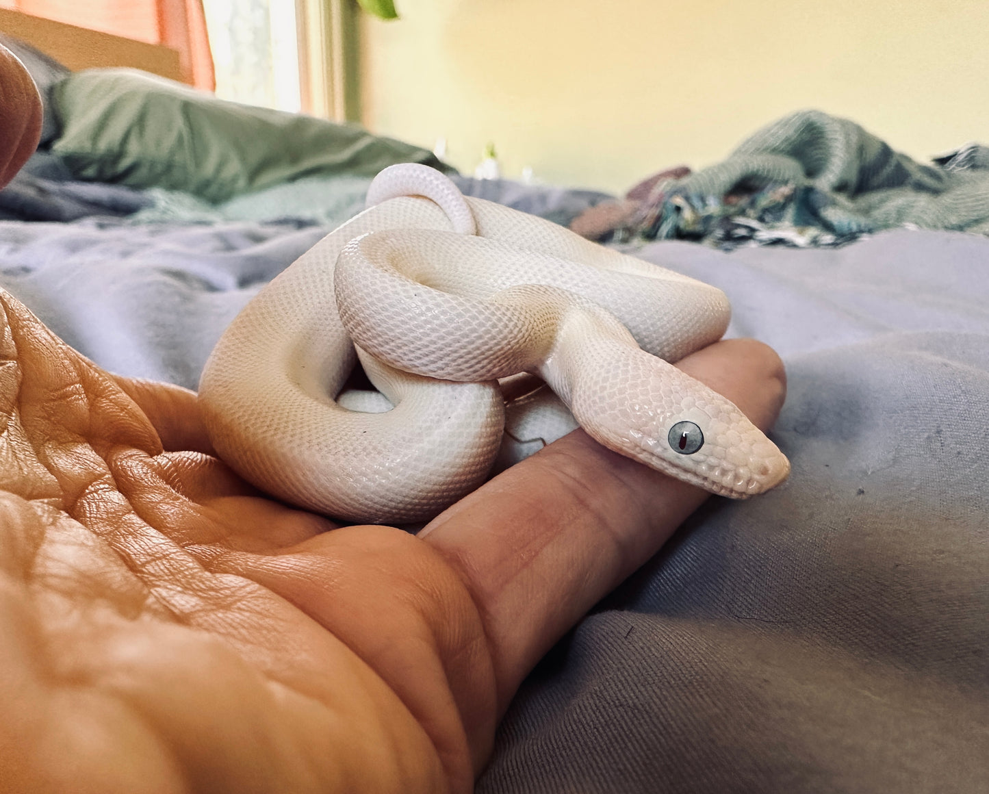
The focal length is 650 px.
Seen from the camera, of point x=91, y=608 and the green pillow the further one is the green pillow.
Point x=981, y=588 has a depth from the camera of 9 inches.
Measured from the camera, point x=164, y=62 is 41 inches away.
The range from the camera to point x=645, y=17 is 47 inches.
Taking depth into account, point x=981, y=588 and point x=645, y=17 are 48 inches apart.
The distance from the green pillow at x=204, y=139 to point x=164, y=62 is 12 inches.
